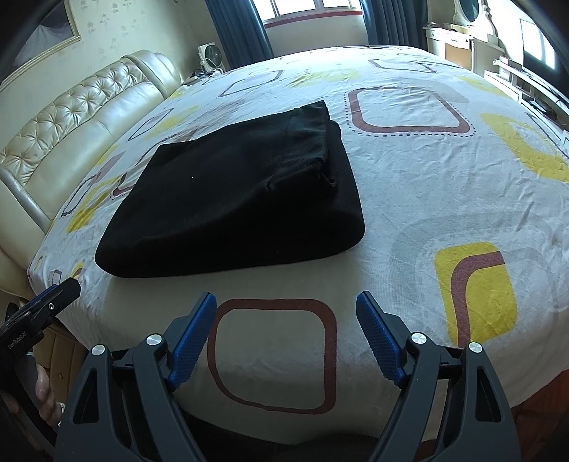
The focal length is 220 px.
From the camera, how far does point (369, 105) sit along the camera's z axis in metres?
0.32

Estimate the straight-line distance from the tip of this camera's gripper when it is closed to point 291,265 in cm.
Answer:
4.7

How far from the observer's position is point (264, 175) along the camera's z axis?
176 mm

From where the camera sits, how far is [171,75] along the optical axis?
1198 mm

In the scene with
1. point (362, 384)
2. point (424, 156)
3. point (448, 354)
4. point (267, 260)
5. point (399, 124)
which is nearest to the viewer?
point (448, 354)

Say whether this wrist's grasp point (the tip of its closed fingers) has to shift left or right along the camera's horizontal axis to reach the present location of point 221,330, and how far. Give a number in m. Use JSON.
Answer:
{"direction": "left", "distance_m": 0.053}

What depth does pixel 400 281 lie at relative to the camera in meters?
0.14

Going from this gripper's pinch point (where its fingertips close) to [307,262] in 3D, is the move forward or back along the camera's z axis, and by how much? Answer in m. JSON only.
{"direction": "forward", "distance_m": 0.043}

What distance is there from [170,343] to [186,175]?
0.647 feet

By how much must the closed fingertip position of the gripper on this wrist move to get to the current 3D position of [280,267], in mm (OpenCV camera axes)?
(-7, -13, 46)

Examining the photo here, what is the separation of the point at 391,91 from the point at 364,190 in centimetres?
33.6

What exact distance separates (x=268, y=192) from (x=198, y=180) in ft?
0.33

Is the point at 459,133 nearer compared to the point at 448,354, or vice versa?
the point at 448,354

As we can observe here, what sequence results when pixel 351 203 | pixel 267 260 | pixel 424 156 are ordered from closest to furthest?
1. pixel 351 203
2. pixel 267 260
3. pixel 424 156

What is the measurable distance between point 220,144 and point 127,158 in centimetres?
58.3

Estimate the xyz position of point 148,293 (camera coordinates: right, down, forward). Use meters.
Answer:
(-0.150, 0.059, 0.194)

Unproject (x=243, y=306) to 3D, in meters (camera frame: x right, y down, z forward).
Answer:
(-0.035, 0.053, 0.163)

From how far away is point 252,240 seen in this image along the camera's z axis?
16.3cm

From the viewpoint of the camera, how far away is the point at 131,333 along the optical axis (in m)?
0.17

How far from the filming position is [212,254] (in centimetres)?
17.0

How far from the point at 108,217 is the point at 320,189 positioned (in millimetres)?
431

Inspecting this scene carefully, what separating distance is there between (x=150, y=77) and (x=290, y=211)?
1.76 meters

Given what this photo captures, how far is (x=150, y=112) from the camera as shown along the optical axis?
3.540 feet

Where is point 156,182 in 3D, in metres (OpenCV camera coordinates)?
(-0.170, -0.073, 0.239)

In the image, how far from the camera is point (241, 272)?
0.18 m

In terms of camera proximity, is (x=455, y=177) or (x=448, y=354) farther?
(x=455, y=177)

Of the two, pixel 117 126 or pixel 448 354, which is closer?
pixel 448 354
